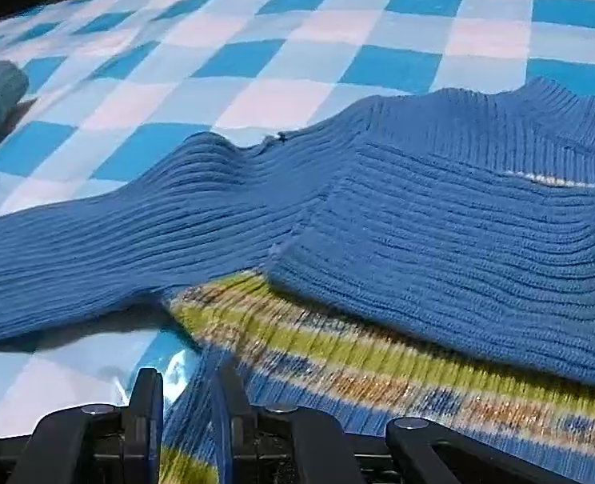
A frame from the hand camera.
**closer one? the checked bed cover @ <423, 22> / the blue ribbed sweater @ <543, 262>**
the blue ribbed sweater

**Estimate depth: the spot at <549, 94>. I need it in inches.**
11.1 inches

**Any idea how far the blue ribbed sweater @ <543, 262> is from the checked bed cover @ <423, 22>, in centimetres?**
25.2 centimetres

